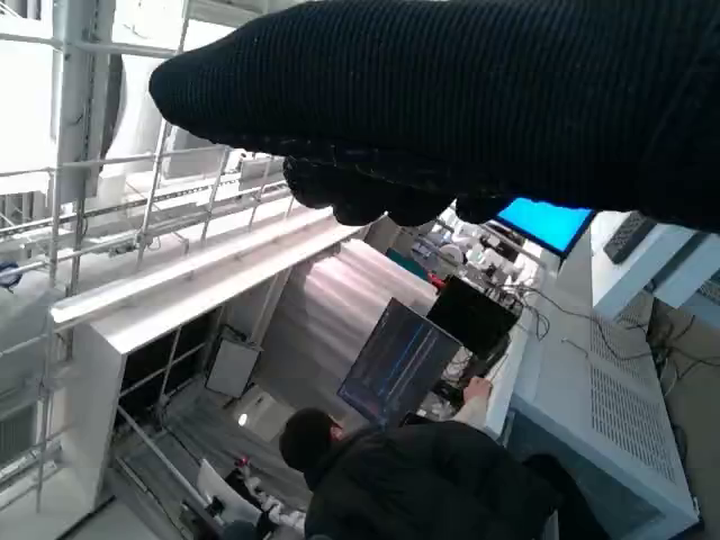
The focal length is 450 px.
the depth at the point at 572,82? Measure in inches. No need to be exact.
2in.
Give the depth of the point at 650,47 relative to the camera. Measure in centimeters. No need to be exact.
5cm.
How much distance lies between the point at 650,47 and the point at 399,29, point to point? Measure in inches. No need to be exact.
1in.
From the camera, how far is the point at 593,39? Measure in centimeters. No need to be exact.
5cm.
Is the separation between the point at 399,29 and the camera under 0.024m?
No.
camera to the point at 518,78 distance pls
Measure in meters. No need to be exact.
0.05m.
